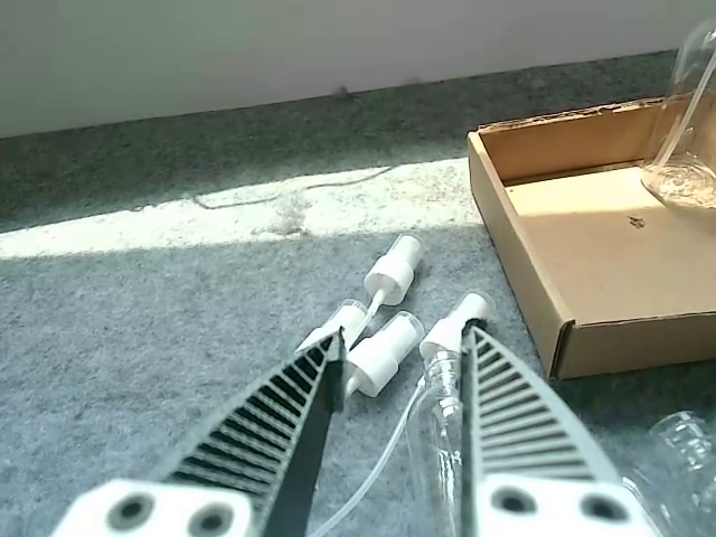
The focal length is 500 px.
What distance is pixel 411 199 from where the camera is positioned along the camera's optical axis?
0.33 m

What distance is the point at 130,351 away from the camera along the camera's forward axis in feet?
0.91

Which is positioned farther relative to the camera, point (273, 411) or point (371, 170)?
point (371, 170)

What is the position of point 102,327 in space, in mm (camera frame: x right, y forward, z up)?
(-147, 293, -34)

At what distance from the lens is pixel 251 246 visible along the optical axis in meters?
0.32

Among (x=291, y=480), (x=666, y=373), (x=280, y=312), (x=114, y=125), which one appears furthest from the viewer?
(x=114, y=125)

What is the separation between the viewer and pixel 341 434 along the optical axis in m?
0.23

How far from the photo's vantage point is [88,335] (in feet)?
0.95

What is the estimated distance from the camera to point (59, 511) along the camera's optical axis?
22.0 cm

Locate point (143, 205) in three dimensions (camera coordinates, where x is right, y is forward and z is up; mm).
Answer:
(-156, 371, 46)

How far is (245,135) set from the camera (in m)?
0.42

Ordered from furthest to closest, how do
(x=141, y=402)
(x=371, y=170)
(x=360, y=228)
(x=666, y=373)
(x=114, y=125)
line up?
(x=114, y=125) > (x=371, y=170) > (x=360, y=228) > (x=141, y=402) > (x=666, y=373)

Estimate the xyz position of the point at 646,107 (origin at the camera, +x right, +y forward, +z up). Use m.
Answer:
(0.171, 0.300, 0.094)

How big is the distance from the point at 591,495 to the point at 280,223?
10.98 inches

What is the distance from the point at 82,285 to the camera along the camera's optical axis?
1.049 ft

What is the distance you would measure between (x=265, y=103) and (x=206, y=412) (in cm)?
30.2

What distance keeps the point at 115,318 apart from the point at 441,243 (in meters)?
0.20

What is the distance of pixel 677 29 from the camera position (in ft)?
1.33

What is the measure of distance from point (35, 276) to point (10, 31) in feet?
0.74

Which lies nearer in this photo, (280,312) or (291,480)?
(291,480)

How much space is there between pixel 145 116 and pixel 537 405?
0.46 metres

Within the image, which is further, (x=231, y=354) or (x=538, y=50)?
(x=538, y=50)

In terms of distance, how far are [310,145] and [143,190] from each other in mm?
131
